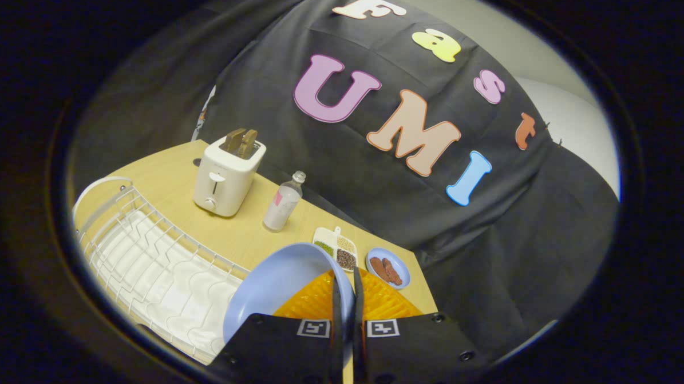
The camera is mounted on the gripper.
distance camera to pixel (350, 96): 64.7 cm
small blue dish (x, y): (388, 267)
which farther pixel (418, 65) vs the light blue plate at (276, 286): pixel (418, 65)
